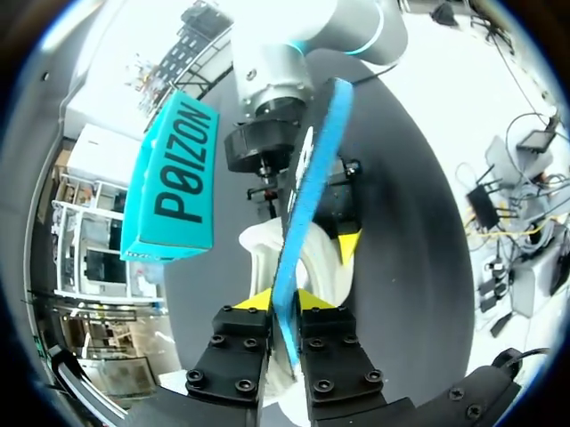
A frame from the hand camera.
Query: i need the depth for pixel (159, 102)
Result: 1960 mm
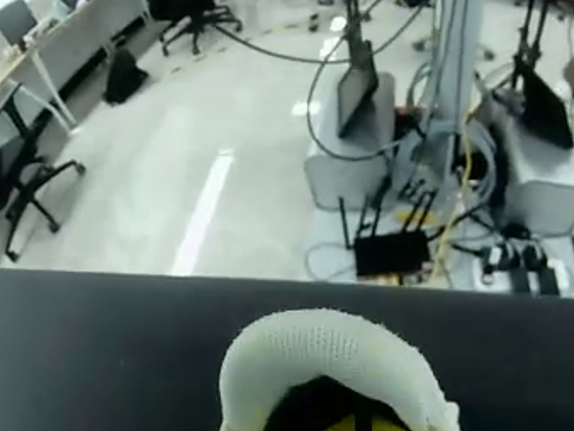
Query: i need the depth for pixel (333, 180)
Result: 929 mm
